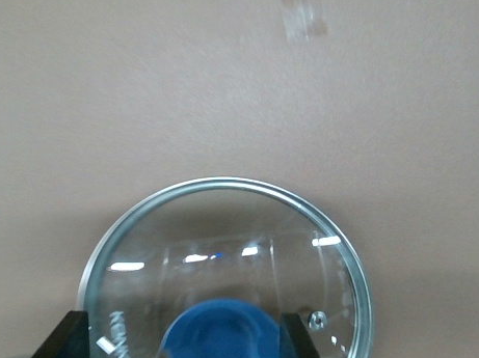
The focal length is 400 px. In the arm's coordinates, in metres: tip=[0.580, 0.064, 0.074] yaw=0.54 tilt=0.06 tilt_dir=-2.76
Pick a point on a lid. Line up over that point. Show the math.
Lid: at (189, 283)
Going straight down, the gripper lands at: (190, 305)
Error right in the picture ≈ -0.006 m
Error up in the picture ≈ -0.008 m (measured parallel to the ground, though from here the point appears above the landing spot)
Picture right, in the arm's axes = (cos(yaw), sin(yaw)) = (cos(0.54), sin(0.54)) = (0.858, 0.514)
Picture up, in the arm's axes = (-sin(yaw), cos(yaw)) = (-0.514, 0.858)
Move = error right * picture right + error up * picture up = -0.006 * (0.858, 0.514) + (-0.008) * (-0.514, 0.858) = (-0.001, -0.010) m
Target = tip + move = (0.580, 0.064) + (-0.001, -0.010) = (0.579, 0.054) m
Length of the move = sqrt((-0.001)^2 + (-0.010)^2) = 0.010 m
Lined up to begin with (within 0.02 m)? 0.010 < 0.02, so yes
